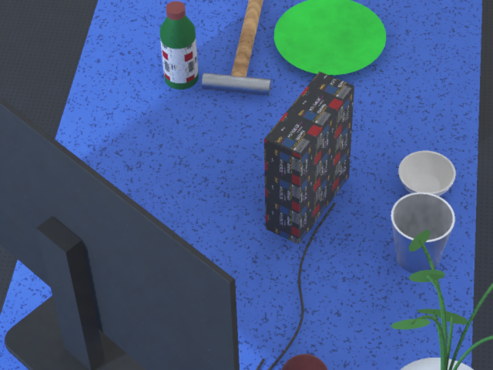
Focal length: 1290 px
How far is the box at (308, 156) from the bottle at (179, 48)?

roughly 37 centimetres

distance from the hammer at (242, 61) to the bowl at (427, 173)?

Somewhere around 37 centimetres.

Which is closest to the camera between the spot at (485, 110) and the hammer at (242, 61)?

The hammer at (242, 61) is closer to the camera.

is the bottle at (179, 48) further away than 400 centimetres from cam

No

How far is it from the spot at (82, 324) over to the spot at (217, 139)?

Around 48 centimetres, point to point.

